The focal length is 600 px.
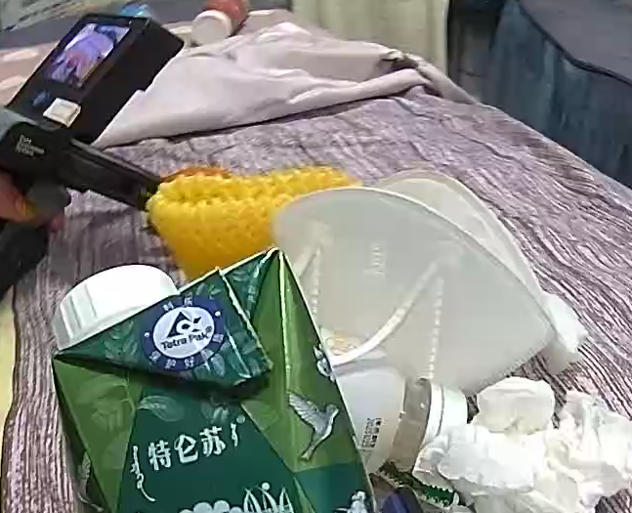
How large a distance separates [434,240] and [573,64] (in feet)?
3.755

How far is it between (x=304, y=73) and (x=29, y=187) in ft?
1.519

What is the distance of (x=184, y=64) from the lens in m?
0.659

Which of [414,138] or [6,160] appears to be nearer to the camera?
[6,160]

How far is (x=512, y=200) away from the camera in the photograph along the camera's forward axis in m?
0.428

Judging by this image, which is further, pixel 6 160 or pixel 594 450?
pixel 6 160

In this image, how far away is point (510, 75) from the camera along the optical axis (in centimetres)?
173.4

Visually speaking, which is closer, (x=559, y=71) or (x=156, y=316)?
(x=156, y=316)

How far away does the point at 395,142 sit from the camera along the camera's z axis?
0.561 metres

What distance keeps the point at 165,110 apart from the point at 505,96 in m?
1.418

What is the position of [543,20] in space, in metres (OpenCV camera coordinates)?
(0.646, -0.684, 1.530)

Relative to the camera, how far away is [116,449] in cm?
9.0

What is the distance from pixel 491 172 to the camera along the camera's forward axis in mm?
479

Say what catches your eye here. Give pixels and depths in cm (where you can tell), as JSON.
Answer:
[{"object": "yellow foam net", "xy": [245, 202]}, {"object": "white face mask", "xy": [411, 271], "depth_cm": 24.2}, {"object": "crumpled tissue", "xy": [538, 466], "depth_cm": 17.9}]

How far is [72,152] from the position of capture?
0.306 m

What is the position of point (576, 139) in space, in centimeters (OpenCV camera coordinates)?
(53.0, -25.2, 113.3)

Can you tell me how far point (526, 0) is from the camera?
5.730 ft

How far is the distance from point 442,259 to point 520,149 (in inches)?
13.14
